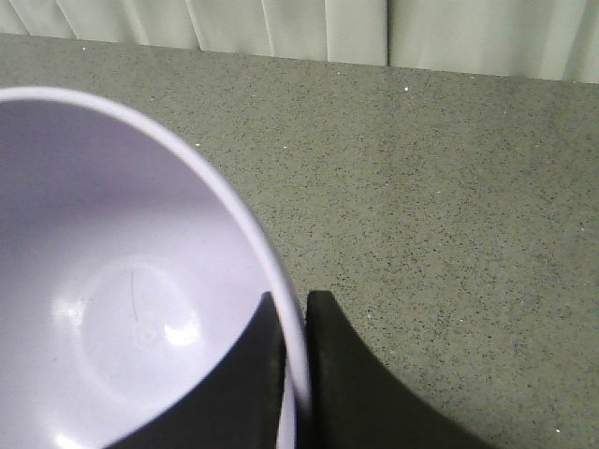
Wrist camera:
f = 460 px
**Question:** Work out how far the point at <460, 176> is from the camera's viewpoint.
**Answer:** roughly 0.541m

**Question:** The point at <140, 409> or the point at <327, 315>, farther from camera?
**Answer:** the point at <140, 409>

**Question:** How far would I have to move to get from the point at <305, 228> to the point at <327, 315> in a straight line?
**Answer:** roughly 0.420m

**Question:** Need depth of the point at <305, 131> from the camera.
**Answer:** roughly 0.629m

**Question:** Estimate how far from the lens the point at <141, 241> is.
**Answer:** roughly 0.163m

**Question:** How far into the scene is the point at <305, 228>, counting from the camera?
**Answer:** roughly 0.521m

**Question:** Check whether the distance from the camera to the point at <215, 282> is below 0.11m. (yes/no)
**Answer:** no

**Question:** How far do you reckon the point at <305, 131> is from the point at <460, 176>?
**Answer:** roughly 0.211m

